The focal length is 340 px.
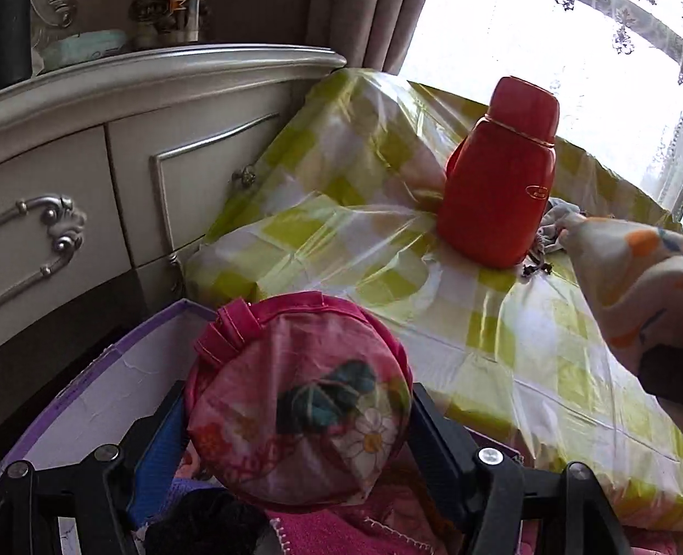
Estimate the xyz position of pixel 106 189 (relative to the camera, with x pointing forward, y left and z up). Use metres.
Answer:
(0.226, 0.194, 0.078)

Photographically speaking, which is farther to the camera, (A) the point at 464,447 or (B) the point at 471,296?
(B) the point at 471,296

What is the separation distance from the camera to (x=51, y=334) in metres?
0.233

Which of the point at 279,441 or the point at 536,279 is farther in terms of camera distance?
the point at 536,279

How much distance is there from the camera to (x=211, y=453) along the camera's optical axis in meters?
0.086

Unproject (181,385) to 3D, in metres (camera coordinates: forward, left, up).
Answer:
(0.098, 0.052, -0.036)

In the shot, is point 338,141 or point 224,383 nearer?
point 224,383

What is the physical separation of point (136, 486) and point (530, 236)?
444mm

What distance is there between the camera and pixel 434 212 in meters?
0.473

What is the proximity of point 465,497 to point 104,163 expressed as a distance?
0.305 meters

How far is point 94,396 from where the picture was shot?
19.1 cm

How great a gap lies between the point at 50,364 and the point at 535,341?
1.642 ft

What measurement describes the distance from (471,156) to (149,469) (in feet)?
1.344

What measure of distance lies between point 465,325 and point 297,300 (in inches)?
9.23

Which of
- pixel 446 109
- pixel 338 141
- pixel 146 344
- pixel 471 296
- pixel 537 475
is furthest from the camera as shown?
pixel 446 109

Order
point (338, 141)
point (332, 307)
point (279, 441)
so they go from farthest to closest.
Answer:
point (338, 141), point (332, 307), point (279, 441)

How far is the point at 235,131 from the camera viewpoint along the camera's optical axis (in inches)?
12.71

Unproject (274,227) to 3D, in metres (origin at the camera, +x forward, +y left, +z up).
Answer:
(0.310, 0.062, 0.047)

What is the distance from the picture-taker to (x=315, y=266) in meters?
0.305

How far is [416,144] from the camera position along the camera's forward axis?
45.3cm

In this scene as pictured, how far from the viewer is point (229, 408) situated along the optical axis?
0.092 meters

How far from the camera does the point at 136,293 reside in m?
0.304

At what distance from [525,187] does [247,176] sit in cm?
31.7
